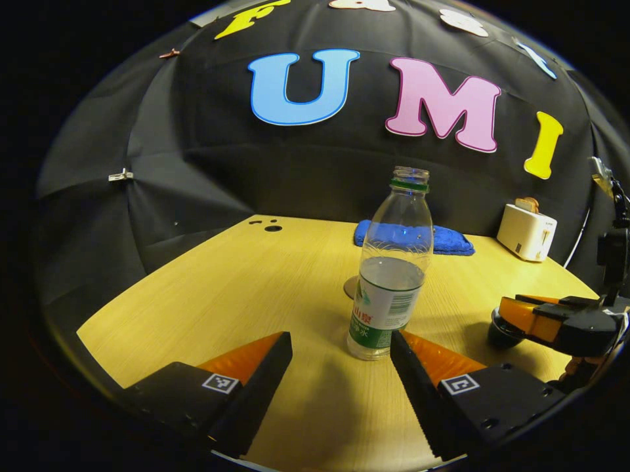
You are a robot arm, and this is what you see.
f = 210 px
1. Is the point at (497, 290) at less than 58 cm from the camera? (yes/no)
yes
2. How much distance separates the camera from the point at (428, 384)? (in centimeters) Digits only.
6.7
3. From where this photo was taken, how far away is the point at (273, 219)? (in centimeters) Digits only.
66.9
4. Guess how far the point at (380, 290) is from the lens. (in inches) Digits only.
6.1
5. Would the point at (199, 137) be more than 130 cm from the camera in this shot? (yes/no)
no
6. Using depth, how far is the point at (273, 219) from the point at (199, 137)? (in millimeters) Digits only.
442
